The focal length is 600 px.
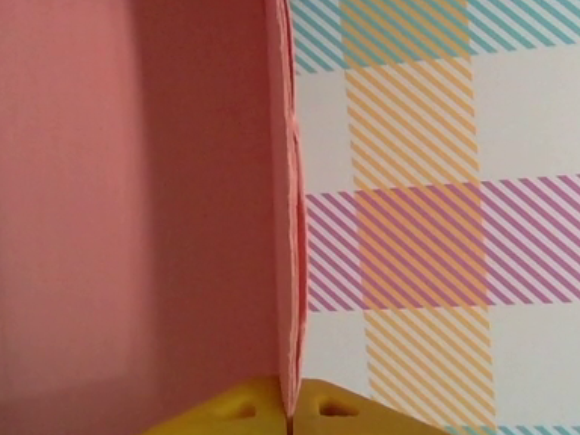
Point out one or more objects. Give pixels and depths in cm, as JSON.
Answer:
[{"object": "box", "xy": [30, 204], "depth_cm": 13.1}]

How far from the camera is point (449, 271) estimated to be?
16.34 inches

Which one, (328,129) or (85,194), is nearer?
(85,194)

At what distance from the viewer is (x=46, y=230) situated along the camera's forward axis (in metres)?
0.13

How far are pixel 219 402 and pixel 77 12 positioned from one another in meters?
0.09

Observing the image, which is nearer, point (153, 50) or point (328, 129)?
point (153, 50)

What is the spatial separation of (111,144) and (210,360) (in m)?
0.05

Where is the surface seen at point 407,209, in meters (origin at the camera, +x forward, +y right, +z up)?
(0.417, 0.082, 0.006)

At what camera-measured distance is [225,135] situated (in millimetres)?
127

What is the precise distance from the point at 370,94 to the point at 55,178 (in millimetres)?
313

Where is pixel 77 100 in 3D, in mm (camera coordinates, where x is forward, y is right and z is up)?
(128, -47, 26)

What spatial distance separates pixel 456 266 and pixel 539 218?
64 millimetres

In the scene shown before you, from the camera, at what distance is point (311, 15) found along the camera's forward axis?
1.368 ft

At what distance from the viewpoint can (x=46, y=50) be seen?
127 millimetres

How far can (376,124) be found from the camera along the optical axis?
1.362ft

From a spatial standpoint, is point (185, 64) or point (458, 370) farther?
point (458, 370)

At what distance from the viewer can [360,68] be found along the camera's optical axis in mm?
414

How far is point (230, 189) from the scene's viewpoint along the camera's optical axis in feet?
0.42
